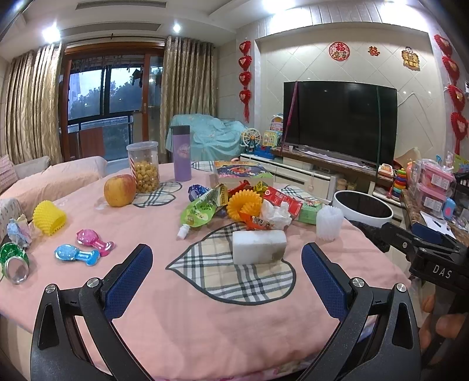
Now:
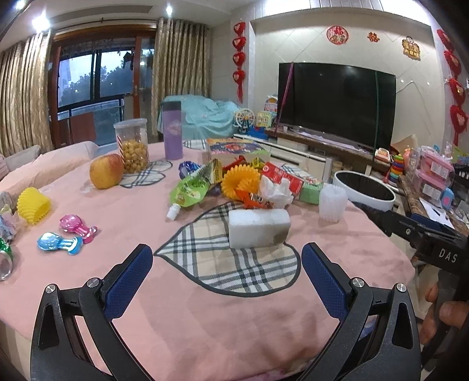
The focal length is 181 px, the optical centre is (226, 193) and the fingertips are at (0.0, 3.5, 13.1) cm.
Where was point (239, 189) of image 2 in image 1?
[242, 212]
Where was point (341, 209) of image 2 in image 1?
[337, 229]
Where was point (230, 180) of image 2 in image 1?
[234, 204]
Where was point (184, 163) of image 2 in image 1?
[193, 187]
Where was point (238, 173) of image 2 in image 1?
[242, 197]
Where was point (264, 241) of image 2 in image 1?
[264, 259]
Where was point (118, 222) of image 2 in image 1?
[132, 239]
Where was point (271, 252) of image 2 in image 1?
[269, 268]
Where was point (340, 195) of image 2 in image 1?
[336, 216]
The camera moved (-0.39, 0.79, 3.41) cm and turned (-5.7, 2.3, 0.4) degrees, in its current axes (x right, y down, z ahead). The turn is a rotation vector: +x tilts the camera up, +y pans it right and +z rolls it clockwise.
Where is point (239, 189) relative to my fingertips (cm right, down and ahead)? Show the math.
Match in image 1: (242, 212)
Lens distortion: small
Corrected for the turn = (242, 212) rotated by (5.7, -2.3, -0.4) degrees = (235, 194)
Shift in y = 194 - 189 = 5 px, too small to triangulate
Depth ≈ 29.3 cm
Right of the camera = (x - centre x) * depth / focal length = (239 - 226) * 29.3 / 181 = 2.1 cm
Down from the camera = (y - centre y) * depth / focal length = (189 - 193) * 29.3 / 181 = -0.6 cm
From the fingertips = (right, down, depth) - fingertips = (2.1, -0.6, 29.3) - (0.0, 3.5, 13.1) = (2.1, -4.1, 16.2) cm
Between the fingers? no
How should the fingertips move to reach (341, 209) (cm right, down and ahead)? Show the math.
Match in image 1: (337, 229)
Lens distortion: significant, but it mostly cancels in the depth
Corrected for the turn = (337, 229) rotated by (5.7, -2.3, -0.4) degrees = (326, 209)
Shift in x = 326 - 341 = -15 px
Pixels from centre = 326 - 226 = 100 px
Depth = (focal length * move right - pixels from centre * move ahead) / shift = (181 * (-0.39) - 100 * 3.41) / (-15) = (-70.59 - 341) / (-15) = -411.59 / (-15) = 27.4 cm
Right of the camera ≈ 20.6 cm
Down from the camera ≈ 2.9 cm
From the fingertips = (right, down, depth) - fingertips = (20.6, 2.9, 27.4) - (0.0, 3.5, 13.1) = (20.6, -0.6, 14.3) cm
Between the fingers? no
